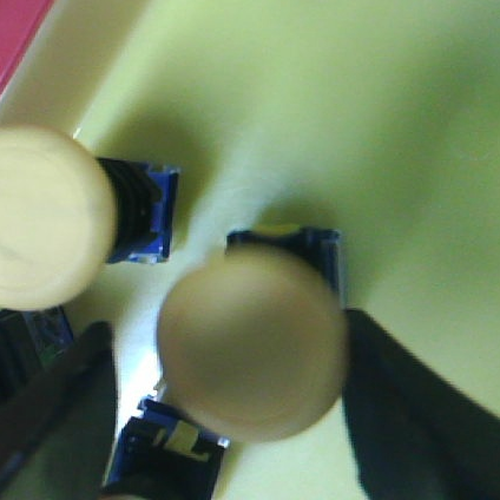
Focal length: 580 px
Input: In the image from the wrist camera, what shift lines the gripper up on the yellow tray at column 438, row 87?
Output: Translate 6.3 cm to the right and 4.1 cm up.
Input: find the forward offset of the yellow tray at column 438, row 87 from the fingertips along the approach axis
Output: 8.2 cm in the pointing direction.
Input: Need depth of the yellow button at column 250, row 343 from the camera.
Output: 10.9 cm from the camera.
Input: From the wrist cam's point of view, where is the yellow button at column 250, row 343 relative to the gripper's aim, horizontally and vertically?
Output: Just 0.3 cm to the right and 0.8 cm up.
